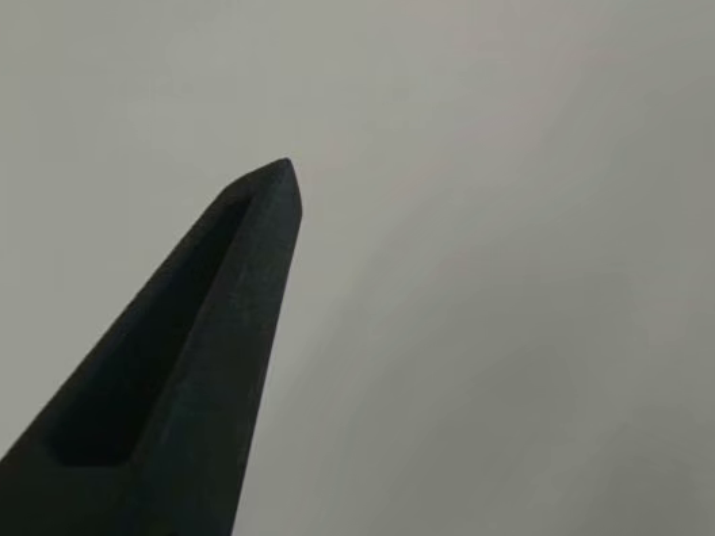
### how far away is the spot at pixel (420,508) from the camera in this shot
23.9 centimetres.

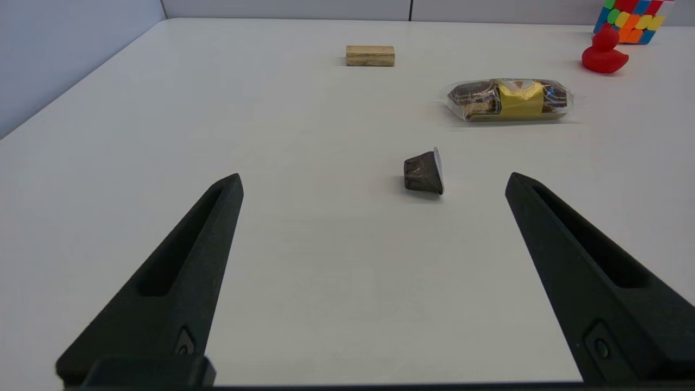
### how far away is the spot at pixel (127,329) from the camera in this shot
6.4 centimetres.

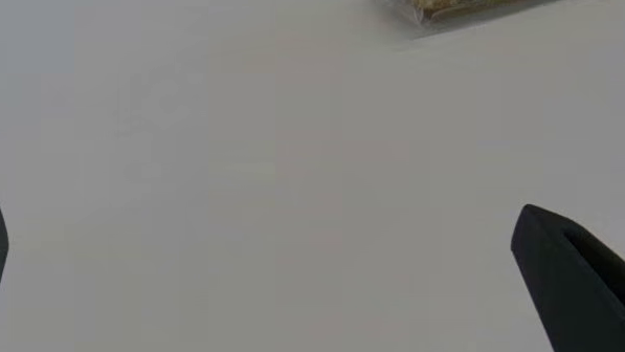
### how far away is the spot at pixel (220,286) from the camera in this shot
25.4 centimetres.

